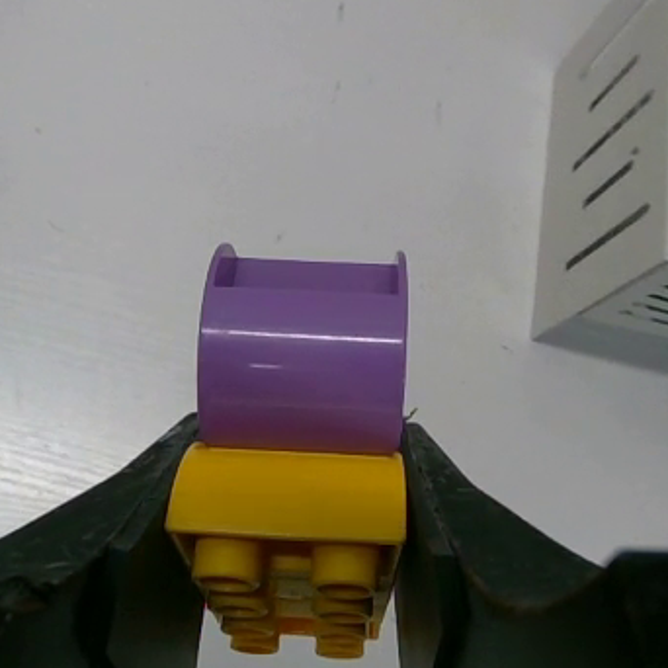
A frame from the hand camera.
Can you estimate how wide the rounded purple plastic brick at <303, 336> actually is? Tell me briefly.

About 3.1 cm.

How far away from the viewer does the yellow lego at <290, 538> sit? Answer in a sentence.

The depth is 10.7 cm.

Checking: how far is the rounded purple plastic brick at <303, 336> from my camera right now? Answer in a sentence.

I'd say 11.5 cm.

